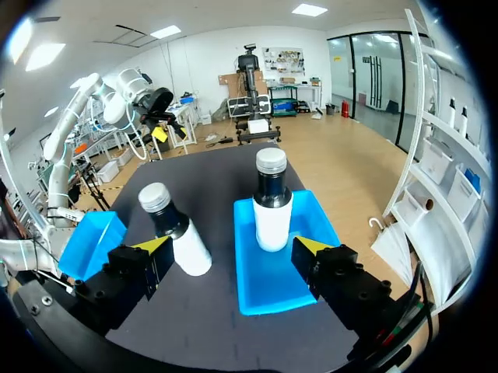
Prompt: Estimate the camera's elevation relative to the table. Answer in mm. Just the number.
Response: 302

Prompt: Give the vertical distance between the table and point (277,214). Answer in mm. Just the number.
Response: 118

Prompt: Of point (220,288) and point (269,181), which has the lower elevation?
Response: point (220,288)

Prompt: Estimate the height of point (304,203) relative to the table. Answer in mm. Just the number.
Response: 46

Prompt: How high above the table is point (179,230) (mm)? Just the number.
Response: 134

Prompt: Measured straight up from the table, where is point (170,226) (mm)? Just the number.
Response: 146

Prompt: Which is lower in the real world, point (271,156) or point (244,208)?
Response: point (244,208)

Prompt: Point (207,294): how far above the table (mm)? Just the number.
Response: 0

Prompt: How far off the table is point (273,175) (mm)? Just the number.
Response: 181

